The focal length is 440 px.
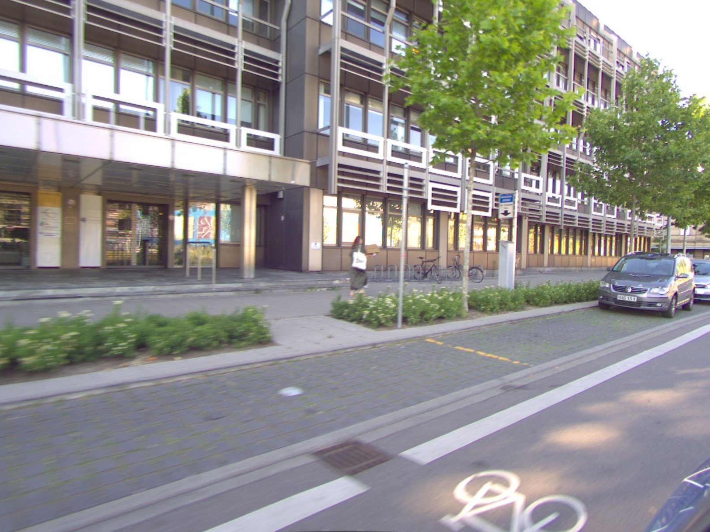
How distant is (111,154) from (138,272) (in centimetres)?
431

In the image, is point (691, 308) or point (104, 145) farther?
point (691, 308)

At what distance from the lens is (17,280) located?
31.5 feet

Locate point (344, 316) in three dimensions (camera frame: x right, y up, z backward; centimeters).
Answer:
(-22, -97, -885)

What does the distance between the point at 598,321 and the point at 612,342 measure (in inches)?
99.3

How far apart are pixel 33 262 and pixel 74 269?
1353 mm

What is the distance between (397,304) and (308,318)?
5.80 ft

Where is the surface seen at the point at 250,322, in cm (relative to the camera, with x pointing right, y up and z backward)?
(-153, -79, -638)

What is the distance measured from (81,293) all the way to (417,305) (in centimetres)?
713

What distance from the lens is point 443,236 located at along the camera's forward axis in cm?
2117

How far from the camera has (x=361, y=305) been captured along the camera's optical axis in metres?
8.54

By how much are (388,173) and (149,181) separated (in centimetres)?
969

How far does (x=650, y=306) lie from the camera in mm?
11576

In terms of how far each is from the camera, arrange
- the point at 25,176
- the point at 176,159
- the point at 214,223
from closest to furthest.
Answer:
1. the point at 176,159
2. the point at 25,176
3. the point at 214,223

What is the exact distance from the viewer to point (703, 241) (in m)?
66.9

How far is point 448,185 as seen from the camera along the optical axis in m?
19.6

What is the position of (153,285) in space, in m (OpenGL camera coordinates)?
(-4.85, -0.45, -10.46)

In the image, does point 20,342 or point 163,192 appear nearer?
point 20,342

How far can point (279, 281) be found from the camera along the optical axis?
41.7 ft

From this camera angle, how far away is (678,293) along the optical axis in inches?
465

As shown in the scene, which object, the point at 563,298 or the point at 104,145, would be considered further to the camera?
the point at 563,298

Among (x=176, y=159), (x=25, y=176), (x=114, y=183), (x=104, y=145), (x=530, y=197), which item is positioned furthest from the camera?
(x=530, y=197)

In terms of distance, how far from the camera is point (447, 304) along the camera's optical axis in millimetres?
9437
